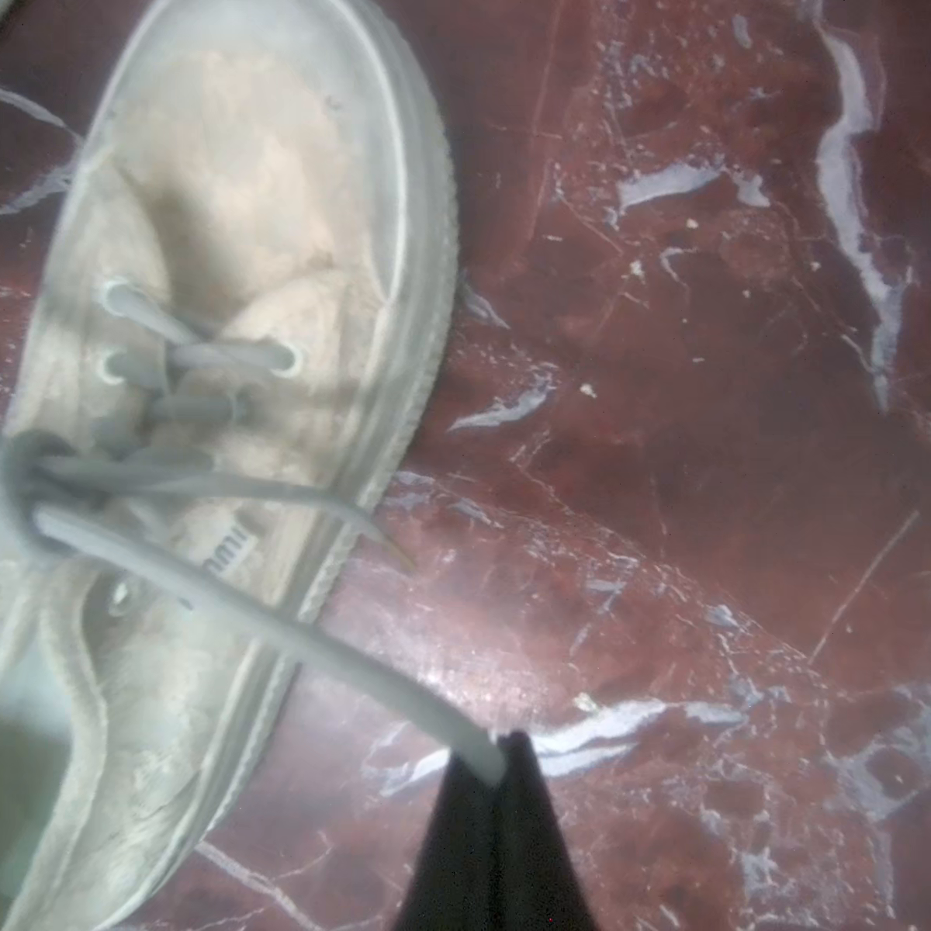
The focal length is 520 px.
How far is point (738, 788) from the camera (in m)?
0.18
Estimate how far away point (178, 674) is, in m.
0.12
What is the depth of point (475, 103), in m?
0.17
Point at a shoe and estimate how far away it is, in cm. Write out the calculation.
Position in the image: (238, 327)
Edge pixels: (90, 131), (156, 887)
Size in pixels = sqrt((156 - 90)^2 + (887 - 131)^2) = 759 px
True size ≈ 17.9 cm
Distance from the camera = focal length * true size / size in pixels = 520 * 17.9 / 759 = 12.3 cm
